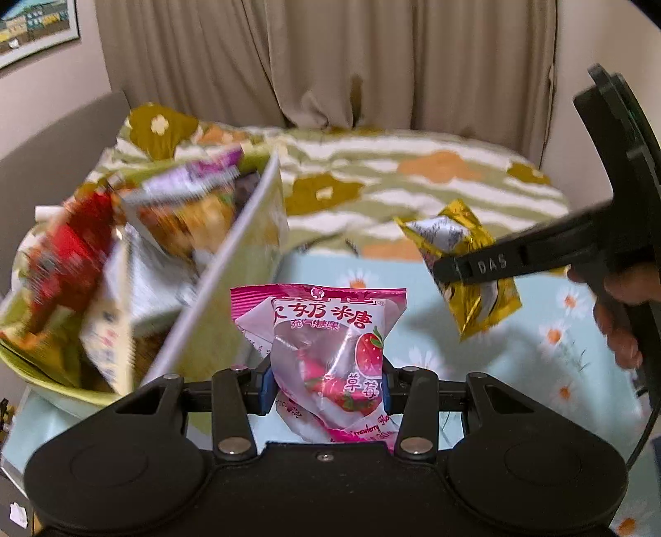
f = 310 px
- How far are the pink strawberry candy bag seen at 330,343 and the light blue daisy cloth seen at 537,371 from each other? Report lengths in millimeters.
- about 243 mm
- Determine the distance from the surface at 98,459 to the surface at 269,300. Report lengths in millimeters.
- about 100 mm
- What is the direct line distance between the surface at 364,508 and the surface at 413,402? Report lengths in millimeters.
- about 43 mm
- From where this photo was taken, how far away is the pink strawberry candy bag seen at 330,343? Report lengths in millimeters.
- about 125 mm
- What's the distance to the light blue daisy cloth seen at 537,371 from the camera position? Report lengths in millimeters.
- about 245 mm
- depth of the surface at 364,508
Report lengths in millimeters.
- about 44 mm
